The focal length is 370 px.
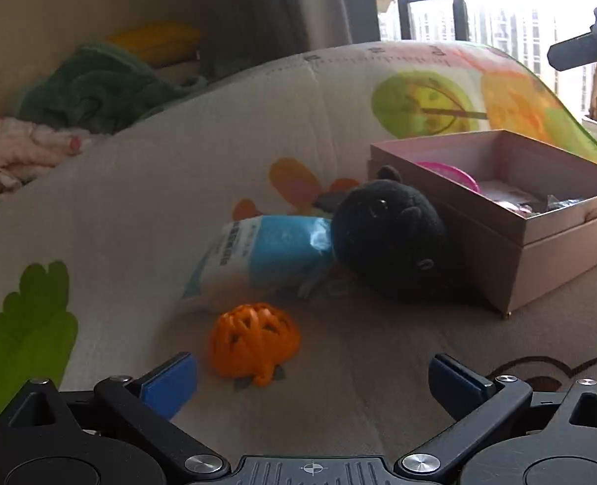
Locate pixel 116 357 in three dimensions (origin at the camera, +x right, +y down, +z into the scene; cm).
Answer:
(-13.5, 8.3, 23.9)

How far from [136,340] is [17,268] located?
0.196 m

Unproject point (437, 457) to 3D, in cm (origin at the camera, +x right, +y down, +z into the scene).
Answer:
(2.6, 4.0, 5.7)

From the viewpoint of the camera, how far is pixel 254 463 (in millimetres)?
59

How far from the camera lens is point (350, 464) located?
0.191 ft

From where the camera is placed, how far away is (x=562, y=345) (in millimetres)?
187

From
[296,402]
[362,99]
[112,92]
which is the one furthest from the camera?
[112,92]

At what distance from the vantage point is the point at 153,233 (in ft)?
1.140

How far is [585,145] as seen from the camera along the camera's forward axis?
489 millimetres

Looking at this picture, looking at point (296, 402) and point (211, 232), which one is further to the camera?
point (211, 232)

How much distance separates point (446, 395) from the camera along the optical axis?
113 mm

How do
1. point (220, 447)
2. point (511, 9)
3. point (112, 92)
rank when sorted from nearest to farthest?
point (220, 447), point (112, 92), point (511, 9)

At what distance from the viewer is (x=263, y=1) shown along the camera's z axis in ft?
2.523

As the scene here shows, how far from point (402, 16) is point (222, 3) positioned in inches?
97.98

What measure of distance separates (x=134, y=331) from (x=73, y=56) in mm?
849

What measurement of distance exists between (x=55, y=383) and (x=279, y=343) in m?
0.177

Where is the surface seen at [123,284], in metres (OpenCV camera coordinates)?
(-0.163, 0.037, 0.315)

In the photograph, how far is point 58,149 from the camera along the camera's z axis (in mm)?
640

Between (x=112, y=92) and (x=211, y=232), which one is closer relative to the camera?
(x=211, y=232)

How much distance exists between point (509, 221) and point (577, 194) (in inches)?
8.05

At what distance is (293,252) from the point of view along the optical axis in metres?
0.246

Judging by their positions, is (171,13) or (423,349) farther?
(171,13)

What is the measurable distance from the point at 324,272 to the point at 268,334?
6.0 centimetres
